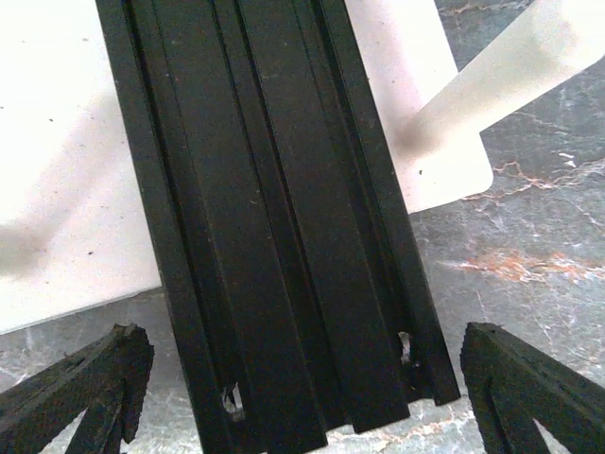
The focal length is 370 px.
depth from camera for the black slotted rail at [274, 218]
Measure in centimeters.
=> About 8.6 cm
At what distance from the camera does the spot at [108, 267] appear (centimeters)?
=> About 9.9 cm
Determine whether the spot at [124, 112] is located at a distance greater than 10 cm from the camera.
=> Nope
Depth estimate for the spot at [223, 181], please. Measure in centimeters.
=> About 8.3 cm
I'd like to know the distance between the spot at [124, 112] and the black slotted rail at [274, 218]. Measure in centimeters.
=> About 4.3 cm
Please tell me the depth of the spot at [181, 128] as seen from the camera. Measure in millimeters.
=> About 86 mm
